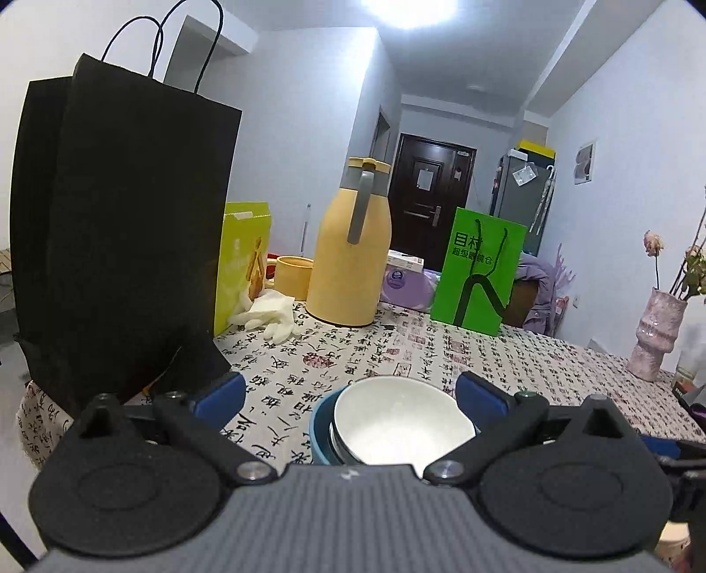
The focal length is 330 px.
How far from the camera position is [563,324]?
6.627 feet

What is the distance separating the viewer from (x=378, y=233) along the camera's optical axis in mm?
600

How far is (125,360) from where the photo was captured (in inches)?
11.08

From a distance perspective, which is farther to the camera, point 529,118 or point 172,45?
point 529,118

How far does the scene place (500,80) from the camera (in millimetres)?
2987

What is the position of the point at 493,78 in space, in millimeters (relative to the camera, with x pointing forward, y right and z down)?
(3022, 1676, -2533)

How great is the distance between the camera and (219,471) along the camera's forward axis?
0.197 ft

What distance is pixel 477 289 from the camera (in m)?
0.746

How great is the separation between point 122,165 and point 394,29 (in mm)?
3492

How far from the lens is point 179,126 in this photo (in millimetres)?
281

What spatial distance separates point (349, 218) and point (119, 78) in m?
0.445

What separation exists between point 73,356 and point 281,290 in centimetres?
52.8

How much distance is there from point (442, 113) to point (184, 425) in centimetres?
551.5

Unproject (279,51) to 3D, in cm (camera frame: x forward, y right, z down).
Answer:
(278.0, -76.8, -259.6)

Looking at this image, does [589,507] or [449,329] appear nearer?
[589,507]

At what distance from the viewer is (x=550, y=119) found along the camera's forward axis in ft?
10.092

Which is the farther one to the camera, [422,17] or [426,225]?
[426,225]
